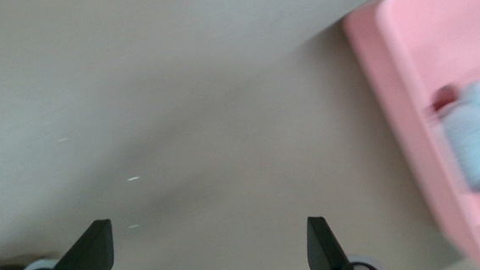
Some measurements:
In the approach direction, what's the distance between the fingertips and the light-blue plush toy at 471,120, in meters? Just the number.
0.152
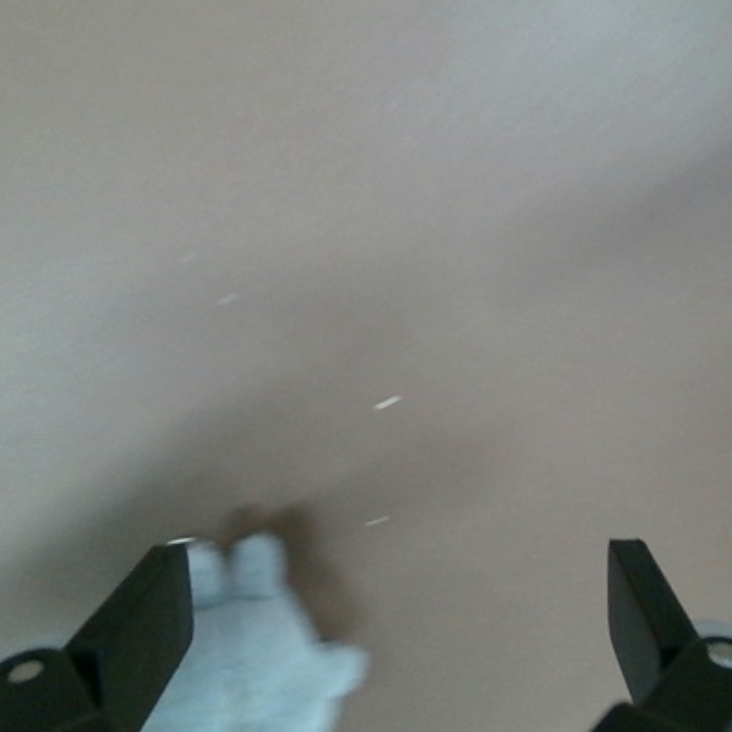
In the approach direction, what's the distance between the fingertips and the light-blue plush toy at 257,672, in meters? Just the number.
0.085
